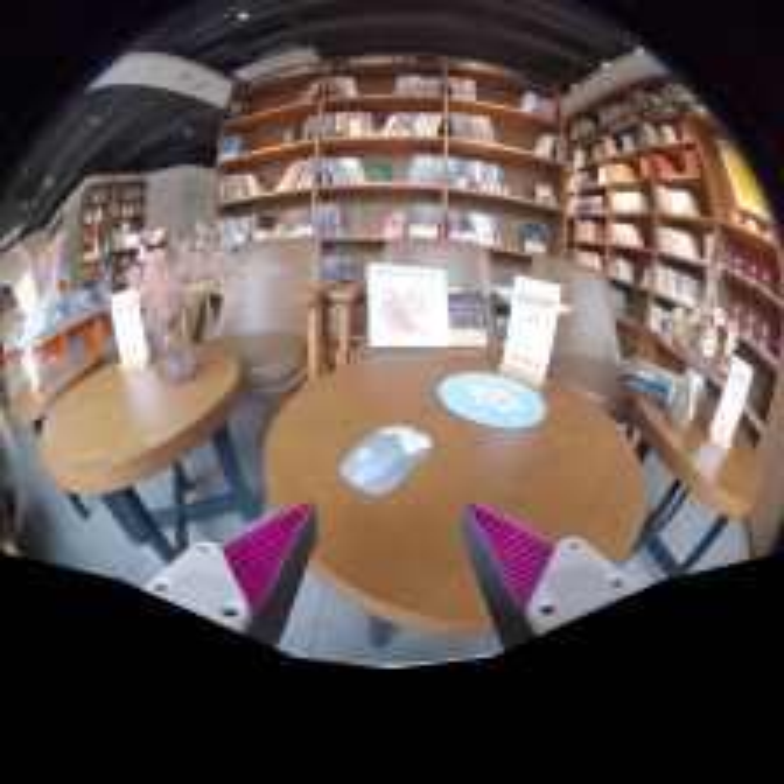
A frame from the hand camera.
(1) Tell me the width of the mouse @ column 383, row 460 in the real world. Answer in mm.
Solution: About 61 millimeters, judging by the image.
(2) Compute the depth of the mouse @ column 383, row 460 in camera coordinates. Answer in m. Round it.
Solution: 0.34 meters from the camera.
